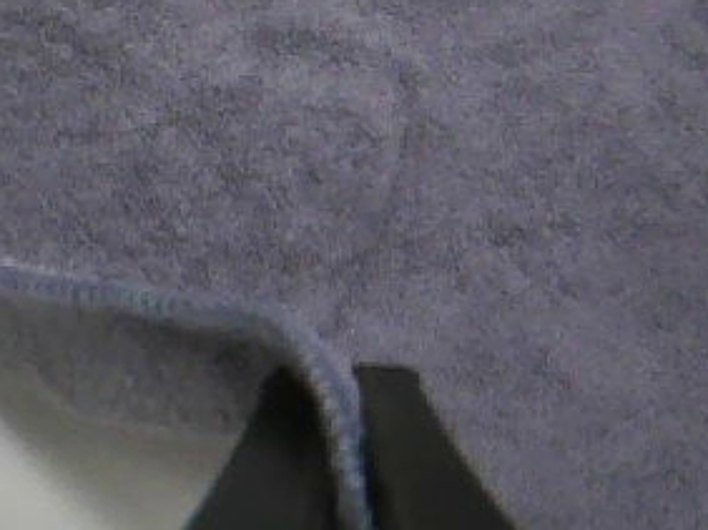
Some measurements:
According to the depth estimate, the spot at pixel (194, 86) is 28.4 centimetres from the camera.
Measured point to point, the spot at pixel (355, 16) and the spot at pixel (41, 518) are 15.0 centimetres apart.
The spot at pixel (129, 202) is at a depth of 26.4 centimetres.
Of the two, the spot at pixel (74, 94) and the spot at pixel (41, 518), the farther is the spot at pixel (74, 94).
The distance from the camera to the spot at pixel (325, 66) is 30.1 centimetres.
